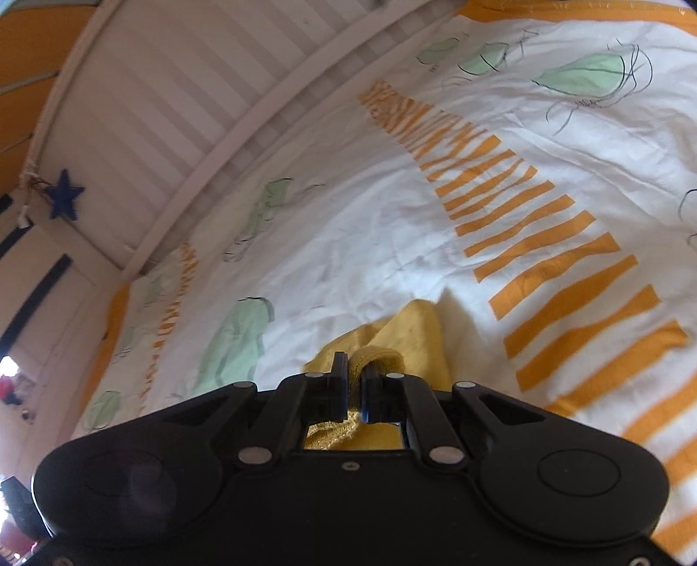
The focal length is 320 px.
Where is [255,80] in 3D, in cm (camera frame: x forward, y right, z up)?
(85.9, -31.1, 65.5)

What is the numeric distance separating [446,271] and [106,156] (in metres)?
1.352

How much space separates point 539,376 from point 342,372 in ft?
0.365

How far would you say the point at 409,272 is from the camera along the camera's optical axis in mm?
281

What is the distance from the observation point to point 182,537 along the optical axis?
33mm

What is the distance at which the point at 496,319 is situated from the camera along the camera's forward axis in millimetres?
188

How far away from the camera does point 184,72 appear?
805mm

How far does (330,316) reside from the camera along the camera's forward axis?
0.326 m

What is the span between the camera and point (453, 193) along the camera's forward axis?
0.307 metres

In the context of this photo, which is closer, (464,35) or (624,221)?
(624,221)

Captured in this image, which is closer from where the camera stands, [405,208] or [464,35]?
[405,208]

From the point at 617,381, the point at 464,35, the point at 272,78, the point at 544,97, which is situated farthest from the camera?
the point at 272,78

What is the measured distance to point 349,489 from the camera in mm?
49

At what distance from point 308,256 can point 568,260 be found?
34.6cm

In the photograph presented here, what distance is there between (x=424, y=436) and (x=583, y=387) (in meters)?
0.116

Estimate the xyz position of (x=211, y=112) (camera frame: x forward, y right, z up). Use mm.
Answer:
(912, -476, 581)

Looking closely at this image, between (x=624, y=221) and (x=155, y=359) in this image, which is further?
(x=155, y=359)

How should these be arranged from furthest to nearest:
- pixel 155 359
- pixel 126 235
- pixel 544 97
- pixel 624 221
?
1. pixel 126 235
2. pixel 155 359
3. pixel 544 97
4. pixel 624 221

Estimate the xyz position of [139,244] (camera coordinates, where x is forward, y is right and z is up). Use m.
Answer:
(1.192, -0.932, 0.181)

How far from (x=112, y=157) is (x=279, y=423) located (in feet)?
4.549

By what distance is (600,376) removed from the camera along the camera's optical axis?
0.118m

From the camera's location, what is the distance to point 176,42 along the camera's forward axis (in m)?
0.727

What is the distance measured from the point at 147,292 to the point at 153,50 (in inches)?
35.80
